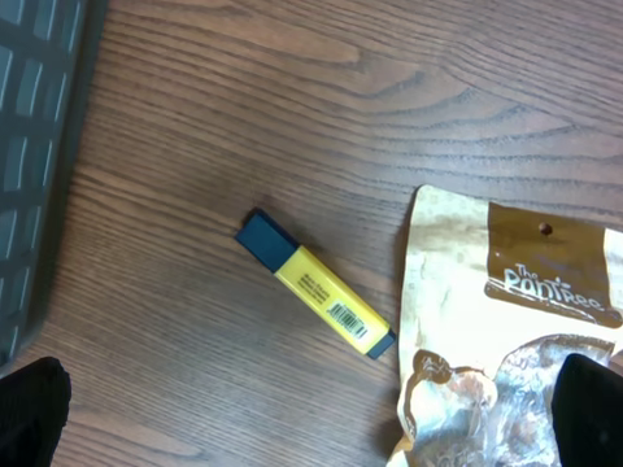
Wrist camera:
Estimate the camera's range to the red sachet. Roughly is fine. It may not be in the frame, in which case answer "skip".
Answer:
skip
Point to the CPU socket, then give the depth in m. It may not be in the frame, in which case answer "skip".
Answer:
skip
Estimate how far from the lens the spot at (x=449, y=147) is. Roughly is fine.
Answer:
~0.26 m
